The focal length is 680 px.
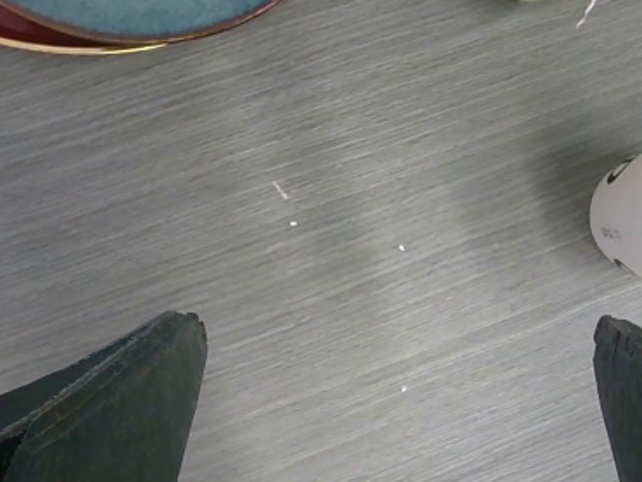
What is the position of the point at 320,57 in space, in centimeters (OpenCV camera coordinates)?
(0.0, -9.1, 34.0)

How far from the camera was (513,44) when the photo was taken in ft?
1.116

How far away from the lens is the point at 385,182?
34.3 centimetres

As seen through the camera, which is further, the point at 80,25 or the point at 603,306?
the point at 603,306

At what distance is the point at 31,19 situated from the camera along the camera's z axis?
0.303 metres

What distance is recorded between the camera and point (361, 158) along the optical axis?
342 millimetres

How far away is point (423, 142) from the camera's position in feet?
1.122

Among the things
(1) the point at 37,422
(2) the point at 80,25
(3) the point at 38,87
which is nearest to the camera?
(1) the point at 37,422

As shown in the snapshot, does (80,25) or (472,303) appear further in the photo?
(472,303)

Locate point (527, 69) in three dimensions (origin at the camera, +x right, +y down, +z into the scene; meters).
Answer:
(0.107, -0.089, 0.341)

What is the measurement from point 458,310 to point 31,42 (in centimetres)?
23.3

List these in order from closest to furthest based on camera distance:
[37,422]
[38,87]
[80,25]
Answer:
[37,422] < [80,25] < [38,87]

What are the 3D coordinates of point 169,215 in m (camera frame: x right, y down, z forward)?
(-0.072, -0.013, 0.342)

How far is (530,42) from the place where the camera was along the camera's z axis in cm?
34.0

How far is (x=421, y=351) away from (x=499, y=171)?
0.332 ft

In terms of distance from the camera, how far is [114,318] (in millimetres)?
344

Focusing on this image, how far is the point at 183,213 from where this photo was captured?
1.123ft

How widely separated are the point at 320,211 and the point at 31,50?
0.154 m

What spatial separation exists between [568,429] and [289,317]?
0.161 meters

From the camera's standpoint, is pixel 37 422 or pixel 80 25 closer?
pixel 37 422

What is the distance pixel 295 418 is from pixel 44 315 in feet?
0.431

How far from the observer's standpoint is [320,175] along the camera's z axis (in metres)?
0.342

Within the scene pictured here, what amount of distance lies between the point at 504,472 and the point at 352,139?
19.3 cm
